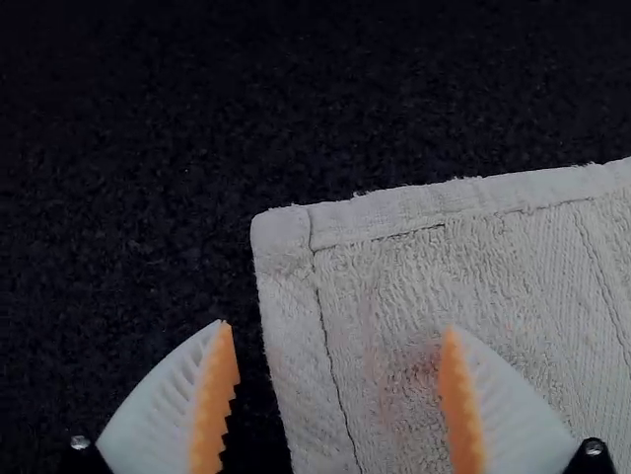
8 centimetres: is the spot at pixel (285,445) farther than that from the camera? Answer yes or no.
yes
